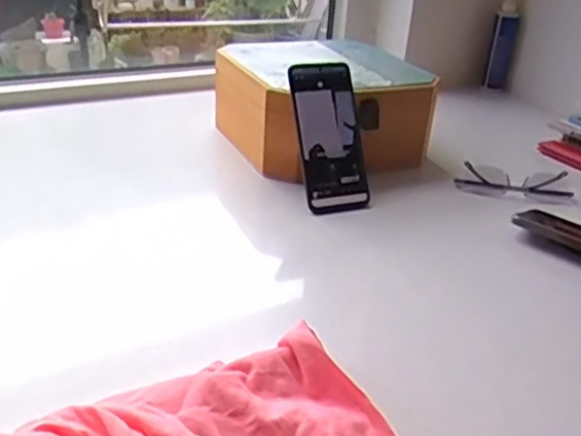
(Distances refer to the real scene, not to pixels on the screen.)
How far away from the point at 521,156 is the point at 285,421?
734 mm

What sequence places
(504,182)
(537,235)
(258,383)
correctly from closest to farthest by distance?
(258,383)
(537,235)
(504,182)

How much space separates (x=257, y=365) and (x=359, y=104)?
0.402 m

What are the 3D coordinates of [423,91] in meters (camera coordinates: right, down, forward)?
(0.162, -0.155, 0.783)

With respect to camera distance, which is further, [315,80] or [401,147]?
[401,147]

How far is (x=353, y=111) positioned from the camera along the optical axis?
73.7cm

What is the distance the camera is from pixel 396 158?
2.836ft

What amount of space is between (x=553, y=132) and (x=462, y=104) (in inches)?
6.62

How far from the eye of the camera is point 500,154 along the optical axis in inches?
40.78

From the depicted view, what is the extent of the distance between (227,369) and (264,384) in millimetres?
27

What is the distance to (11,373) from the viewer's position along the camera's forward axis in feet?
3.792

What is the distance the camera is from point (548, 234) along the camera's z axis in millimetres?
672

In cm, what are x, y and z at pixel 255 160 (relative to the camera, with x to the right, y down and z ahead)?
(-4.4, -7.2, 80.9)

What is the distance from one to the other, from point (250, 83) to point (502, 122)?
1.450ft

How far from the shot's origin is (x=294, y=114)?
0.715 metres

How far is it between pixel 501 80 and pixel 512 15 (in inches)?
4.94

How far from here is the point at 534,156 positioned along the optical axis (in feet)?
3.201

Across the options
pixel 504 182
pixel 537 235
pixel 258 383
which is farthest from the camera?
pixel 504 182

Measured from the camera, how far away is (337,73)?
0.732 meters

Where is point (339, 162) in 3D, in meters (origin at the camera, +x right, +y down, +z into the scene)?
(0.056, -0.062, 0.721)

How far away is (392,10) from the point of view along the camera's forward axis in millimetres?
1159

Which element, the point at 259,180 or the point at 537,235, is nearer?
the point at 537,235
